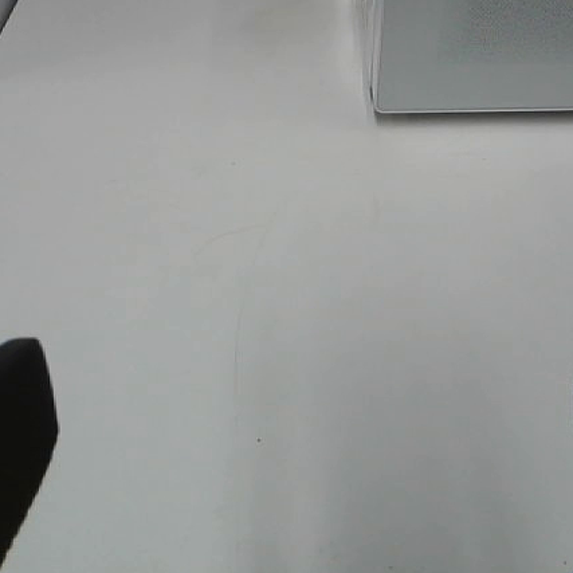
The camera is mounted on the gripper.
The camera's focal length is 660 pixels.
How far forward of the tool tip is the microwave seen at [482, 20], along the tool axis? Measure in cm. 37.6 cm
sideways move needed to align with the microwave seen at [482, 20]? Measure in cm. right by 12.0 cm
